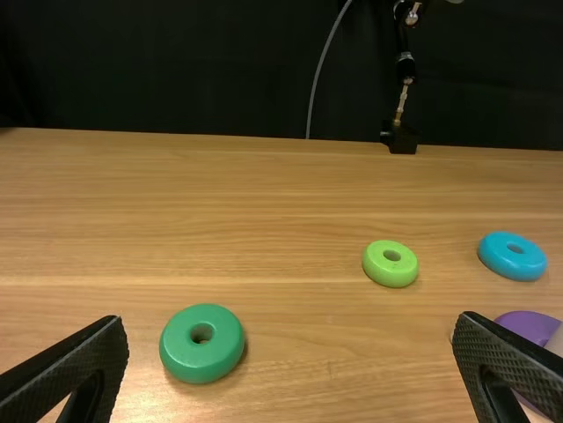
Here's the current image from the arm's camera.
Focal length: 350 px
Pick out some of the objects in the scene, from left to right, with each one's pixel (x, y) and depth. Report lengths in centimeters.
- dark green ring: [201, 343]; 24.5 cm
- light green ring: [400, 273]; 30.9 cm
- blue ring: [510, 256]; 34.2 cm
- purple ring: [537, 328]; 23.9 cm

